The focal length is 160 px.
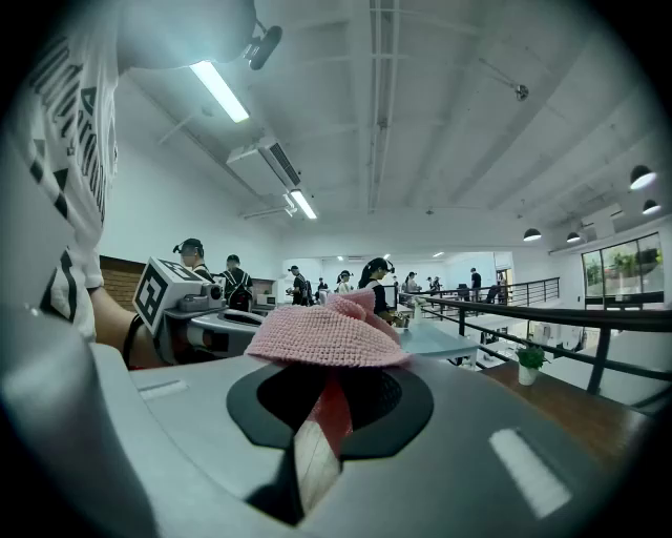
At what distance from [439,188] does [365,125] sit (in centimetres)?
280.2

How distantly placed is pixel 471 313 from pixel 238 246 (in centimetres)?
692.1

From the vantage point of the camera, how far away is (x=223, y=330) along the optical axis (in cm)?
12.6

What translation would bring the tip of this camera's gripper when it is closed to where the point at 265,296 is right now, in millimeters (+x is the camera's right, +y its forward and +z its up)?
(-1849, 3750, -774)

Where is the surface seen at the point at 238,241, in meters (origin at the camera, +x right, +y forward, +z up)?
(-2.222, 3.249, 0.535)

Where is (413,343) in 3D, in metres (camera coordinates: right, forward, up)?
(0.619, 1.147, -0.637)

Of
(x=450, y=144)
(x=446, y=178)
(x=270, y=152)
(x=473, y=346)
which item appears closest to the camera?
(x=473, y=346)

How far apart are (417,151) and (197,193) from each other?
158.75 inches

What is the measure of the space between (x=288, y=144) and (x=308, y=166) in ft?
2.074

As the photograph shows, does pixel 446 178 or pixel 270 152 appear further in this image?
pixel 446 178

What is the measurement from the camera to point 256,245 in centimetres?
387.6

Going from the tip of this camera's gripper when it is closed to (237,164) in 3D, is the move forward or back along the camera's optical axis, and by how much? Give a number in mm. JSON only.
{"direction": "forward", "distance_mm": 1653}

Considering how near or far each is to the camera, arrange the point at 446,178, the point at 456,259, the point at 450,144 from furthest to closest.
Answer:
the point at 456,259 > the point at 446,178 > the point at 450,144

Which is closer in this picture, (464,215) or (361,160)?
(361,160)

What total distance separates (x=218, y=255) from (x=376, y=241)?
407.4 cm

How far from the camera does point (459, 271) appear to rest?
197.83 inches

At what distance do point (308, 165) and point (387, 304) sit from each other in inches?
122.66

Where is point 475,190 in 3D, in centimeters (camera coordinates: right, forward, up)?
(375.5, 328.4, 201.7)

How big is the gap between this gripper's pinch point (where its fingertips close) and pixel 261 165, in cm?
249.7

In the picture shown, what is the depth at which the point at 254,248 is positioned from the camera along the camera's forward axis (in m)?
3.807

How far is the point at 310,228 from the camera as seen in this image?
498.1cm

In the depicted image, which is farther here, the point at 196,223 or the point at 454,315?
the point at 454,315

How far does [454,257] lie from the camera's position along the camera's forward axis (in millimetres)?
5096

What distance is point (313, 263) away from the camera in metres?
5.291

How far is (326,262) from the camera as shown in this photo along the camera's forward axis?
5346 mm

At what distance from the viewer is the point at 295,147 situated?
2.273 m

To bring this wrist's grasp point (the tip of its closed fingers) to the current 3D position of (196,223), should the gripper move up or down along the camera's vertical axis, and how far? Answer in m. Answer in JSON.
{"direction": "up", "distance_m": 0.763}
